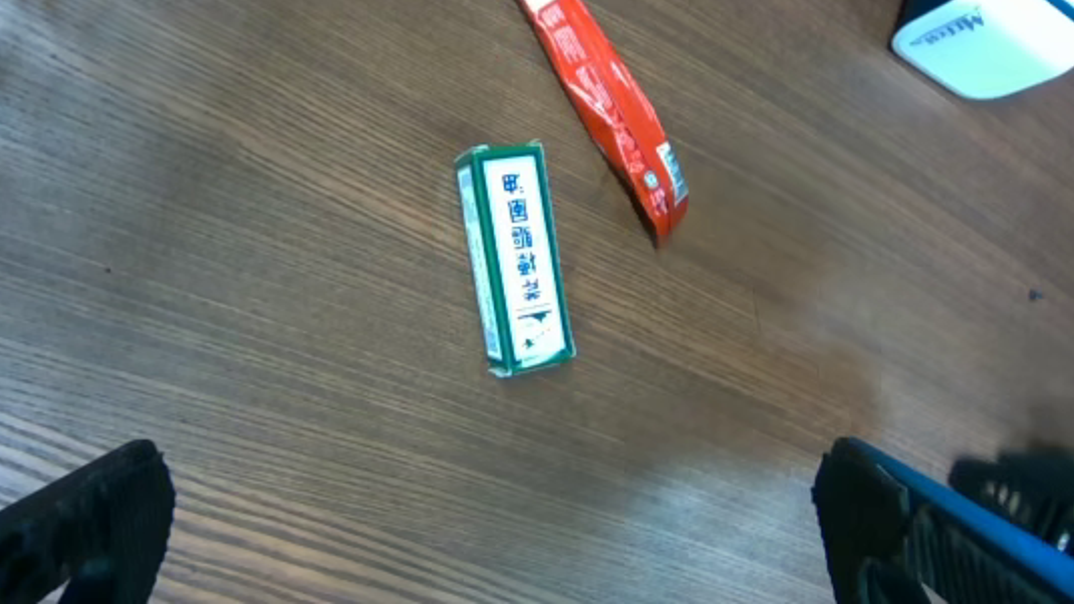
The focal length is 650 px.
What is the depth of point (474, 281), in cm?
29.5
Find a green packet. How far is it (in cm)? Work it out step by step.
Pixel: (502, 181)
Endpoints: (497, 149), (533, 370)
Apparent size = √((533 - 497)² + (370 - 149)²) = 224 px
Physical size ≈ 9.3 cm
Distance = focal length · physical size / apparent size = 650 · 9.3 / 224 = 27.0 cm
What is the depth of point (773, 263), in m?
0.351
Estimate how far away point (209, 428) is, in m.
0.257
